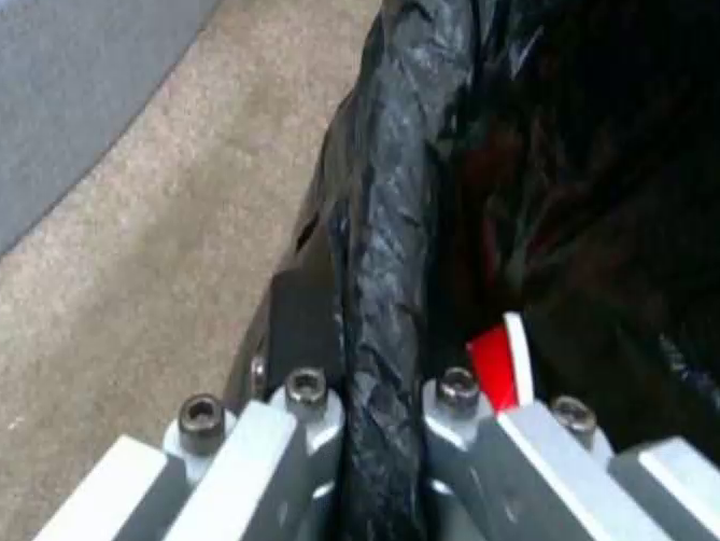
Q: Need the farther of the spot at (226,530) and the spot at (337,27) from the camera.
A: The spot at (337,27)
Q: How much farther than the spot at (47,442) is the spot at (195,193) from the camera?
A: 11.4 centimetres
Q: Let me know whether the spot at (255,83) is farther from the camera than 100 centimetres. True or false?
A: False
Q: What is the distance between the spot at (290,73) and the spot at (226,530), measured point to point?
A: 54.8 centimetres
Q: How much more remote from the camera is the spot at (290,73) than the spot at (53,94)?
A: 18.6 centimetres
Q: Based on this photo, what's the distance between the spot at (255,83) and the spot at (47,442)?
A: 33.6 centimetres
